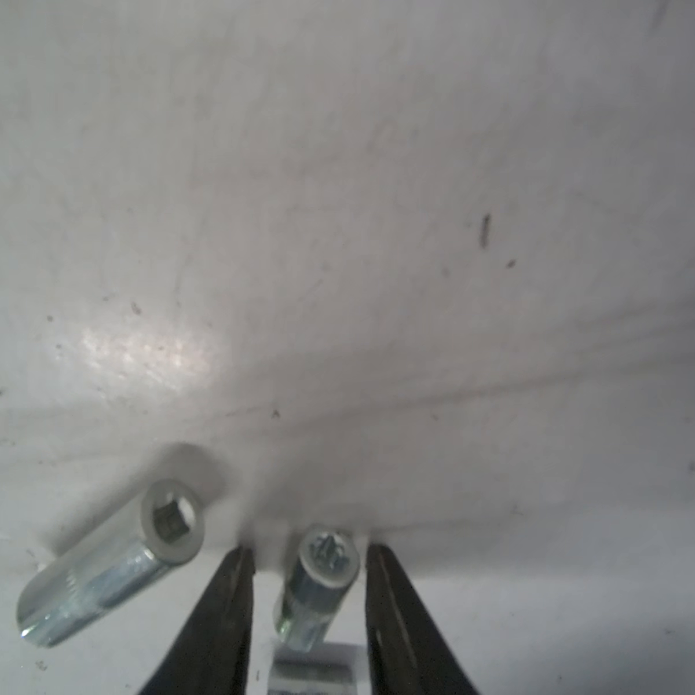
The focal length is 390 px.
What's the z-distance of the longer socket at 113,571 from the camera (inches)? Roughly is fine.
Approximately 3 inches.

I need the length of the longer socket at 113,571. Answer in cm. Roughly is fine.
Best guess, 5 centimeters.

